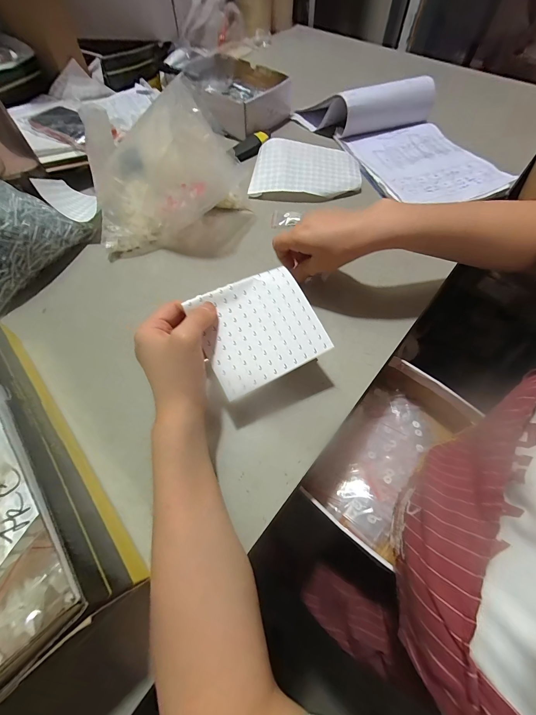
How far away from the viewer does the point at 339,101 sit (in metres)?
0.545

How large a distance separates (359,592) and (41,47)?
1.081 metres

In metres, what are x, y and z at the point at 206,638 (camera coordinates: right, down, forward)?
(-0.042, 0.189, 0.193)

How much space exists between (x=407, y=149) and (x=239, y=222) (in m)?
0.394

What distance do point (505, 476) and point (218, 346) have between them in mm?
259

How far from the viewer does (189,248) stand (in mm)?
462

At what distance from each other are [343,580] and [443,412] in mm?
277

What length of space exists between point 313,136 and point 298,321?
0.543 meters

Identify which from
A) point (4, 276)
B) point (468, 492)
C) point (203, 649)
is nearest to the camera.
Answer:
point (203, 649)

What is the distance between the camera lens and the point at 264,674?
19.4 centimetres

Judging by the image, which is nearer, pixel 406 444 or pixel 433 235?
pixel 433 235

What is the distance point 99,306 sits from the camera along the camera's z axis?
0.409 m

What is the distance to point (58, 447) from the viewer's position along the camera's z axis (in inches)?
10.06

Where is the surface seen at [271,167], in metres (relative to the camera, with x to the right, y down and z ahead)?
(0.006, -0.344, 0.519)

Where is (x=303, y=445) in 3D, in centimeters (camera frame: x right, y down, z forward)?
(3.8, 9.5, 31.1)

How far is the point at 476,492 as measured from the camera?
21.3 centimetres

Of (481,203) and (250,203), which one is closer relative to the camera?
(481,203)

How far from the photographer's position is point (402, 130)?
1.988 ft

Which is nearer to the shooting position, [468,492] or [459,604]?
[459,604]

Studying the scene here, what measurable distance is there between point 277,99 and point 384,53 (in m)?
0.698

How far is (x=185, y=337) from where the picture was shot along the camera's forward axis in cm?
24.9

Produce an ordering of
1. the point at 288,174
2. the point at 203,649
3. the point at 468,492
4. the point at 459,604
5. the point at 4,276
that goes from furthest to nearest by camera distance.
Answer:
the point at 288,174 → the point at 4,276 → the point at 468,492 → the point at 203,649 → the point at 459,604

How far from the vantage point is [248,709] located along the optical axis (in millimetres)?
174
